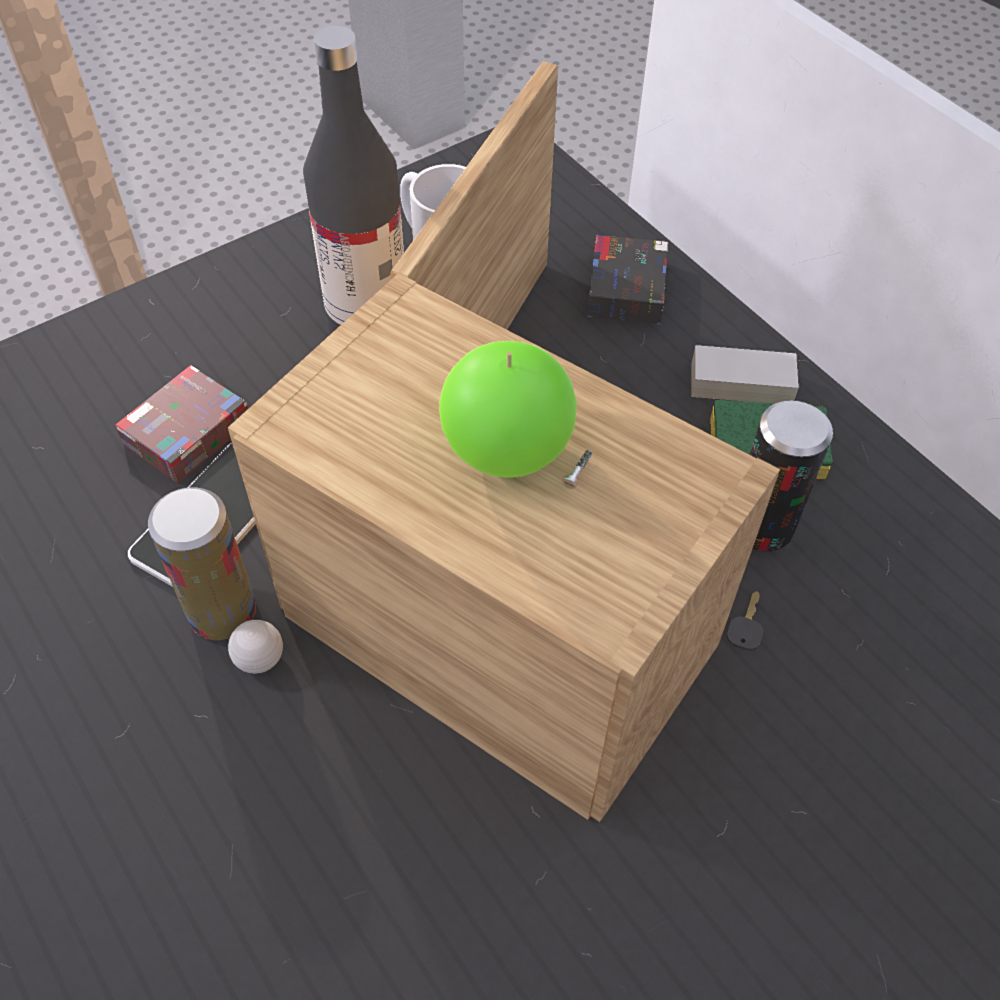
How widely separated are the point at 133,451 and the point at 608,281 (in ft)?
1.509

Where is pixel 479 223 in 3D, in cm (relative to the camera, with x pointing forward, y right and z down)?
(88.3, -1.6, -21.8)

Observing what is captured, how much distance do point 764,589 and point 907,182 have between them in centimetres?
47.2

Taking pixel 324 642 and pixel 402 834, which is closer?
pixel 402 834

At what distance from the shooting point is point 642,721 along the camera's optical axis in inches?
28.19

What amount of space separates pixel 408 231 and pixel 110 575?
1.534ft

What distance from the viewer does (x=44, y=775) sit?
2.622ft

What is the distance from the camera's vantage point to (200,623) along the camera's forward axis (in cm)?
84.0

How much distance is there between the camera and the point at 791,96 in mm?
1171

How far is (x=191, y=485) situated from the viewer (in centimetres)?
94.0

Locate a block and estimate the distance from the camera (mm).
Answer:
(744, 375), 998 mm

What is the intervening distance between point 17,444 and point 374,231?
0.365 meters

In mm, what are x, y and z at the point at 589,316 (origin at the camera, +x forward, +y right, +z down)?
(1071, 86, -175)

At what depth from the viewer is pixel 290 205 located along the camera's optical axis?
2550 mm

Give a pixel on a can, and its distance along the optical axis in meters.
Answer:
(202, 561), 0.773 meters

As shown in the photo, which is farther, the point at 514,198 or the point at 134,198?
the point at 134,198

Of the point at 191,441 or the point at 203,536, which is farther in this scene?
the point at 191,441

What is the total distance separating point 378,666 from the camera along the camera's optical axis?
0.827 m

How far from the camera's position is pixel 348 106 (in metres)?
0.845
